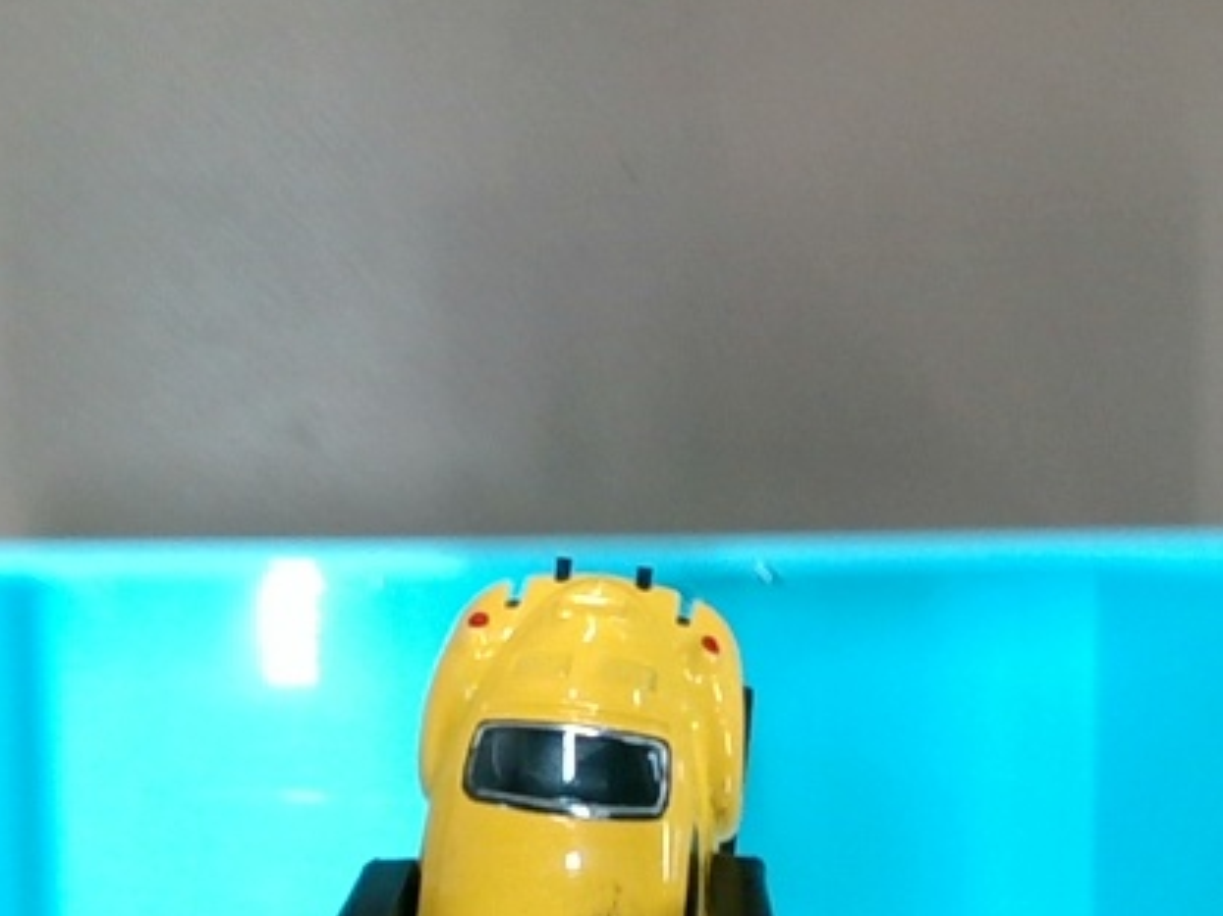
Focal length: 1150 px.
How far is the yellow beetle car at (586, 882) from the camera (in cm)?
14.6
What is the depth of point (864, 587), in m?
0.323
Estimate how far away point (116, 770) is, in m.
0.297
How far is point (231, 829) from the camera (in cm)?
30.1
